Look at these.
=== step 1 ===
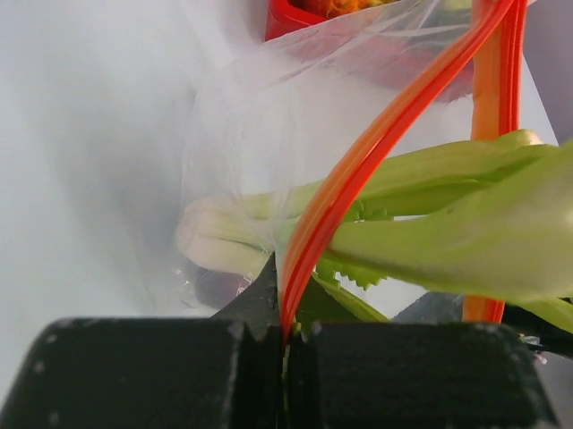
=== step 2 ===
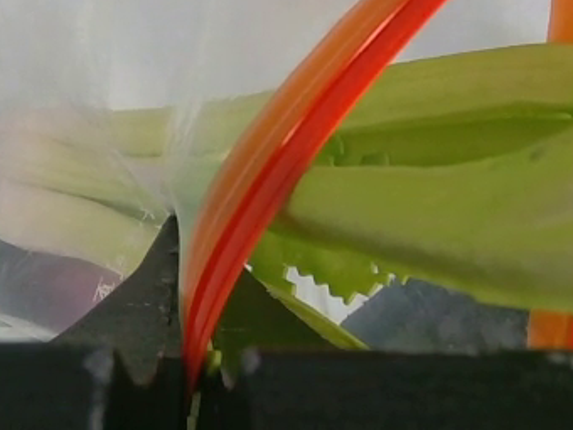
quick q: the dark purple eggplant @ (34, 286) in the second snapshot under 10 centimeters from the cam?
no
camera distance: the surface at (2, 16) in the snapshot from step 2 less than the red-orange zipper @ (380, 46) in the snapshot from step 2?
no
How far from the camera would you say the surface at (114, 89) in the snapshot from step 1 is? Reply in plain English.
In camera coordinates, the surface at (114, 89) in the snapshot from step 1 has a depth of 31.2 centimeters.
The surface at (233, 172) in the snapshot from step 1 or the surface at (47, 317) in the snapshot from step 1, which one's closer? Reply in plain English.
Looking at the surface at (47, 317) in the snapshot from step 1 and the surface at (233, 172) in the snapshot from step 1, what sits nearer the lens is the surface at (47, 317) in the snapshot from step 1.
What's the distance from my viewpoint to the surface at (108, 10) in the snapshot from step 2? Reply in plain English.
The camera is separated from the surface at (108, 10) in the snapshot from step 2 by 34.7 centimeters.
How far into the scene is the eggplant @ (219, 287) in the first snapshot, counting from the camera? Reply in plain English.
The eggplant @ (219, 287) in the first snapshot is at a depth of 32.4 centimeters.
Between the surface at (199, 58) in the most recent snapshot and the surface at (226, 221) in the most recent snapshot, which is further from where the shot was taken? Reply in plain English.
Of the two, the surface at (226, 221) in the most recent snapshot and the surface at (199, 58) in the most recent snapshot, the farther is the surface at (199, 58) in the most recent snapshot.
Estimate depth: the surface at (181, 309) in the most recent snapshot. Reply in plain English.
The surface at (181, 309) in the most recent snapshot is at a depth of 9.4 centimeters.
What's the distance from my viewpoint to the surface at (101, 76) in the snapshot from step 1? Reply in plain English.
The distance between the lens and the surface at (101, 76) in the snapshot from step 1 is 30.9 centimeters.
